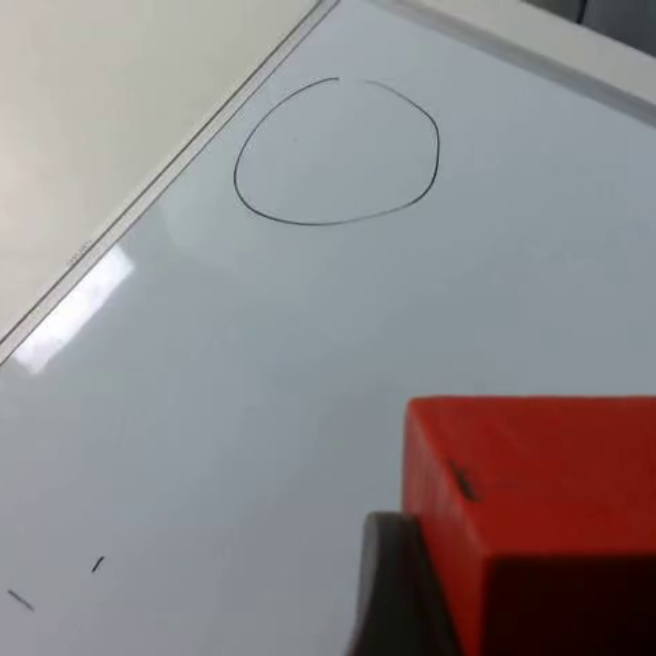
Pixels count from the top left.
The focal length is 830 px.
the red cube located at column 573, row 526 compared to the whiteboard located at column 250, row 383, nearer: the red cube
